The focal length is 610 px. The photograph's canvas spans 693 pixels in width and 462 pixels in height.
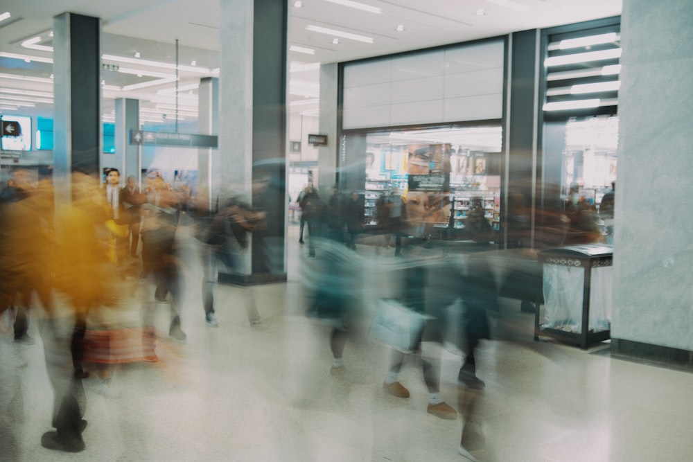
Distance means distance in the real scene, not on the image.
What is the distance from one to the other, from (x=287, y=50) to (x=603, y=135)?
678 cm

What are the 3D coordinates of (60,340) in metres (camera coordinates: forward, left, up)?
(4.18, 1.95, -0.75)

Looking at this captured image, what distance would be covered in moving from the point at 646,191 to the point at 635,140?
53cm

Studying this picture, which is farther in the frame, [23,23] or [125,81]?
[125,81]

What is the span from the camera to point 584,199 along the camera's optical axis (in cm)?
898

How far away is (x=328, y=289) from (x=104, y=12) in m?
12.0

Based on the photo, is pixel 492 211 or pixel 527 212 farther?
pixel 492 211

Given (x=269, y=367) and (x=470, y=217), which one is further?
(x=269, y=367)

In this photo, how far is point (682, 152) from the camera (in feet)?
19.3

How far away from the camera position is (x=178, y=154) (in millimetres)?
29844

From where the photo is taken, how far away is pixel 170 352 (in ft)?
20.6

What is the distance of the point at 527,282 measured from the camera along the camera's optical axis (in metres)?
3.59

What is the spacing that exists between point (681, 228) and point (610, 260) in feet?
3.81

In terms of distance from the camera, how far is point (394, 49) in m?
15.8

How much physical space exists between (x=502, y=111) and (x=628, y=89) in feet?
25.8

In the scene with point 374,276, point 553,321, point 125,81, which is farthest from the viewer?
point 125,81

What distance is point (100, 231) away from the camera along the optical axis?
4176 millimetres

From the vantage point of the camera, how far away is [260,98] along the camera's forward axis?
10531 millimetres

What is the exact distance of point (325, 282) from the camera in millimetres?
4363

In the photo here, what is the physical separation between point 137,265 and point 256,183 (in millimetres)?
2250

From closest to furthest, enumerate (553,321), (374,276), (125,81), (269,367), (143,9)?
(374,276) < (269,367) < (553,321) < (143,9) < (125,81)

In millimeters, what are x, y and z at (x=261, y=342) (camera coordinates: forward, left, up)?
(6742, 932, -1226)

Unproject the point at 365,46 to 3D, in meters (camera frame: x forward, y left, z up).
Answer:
(15.52, -0.48, 4.68)
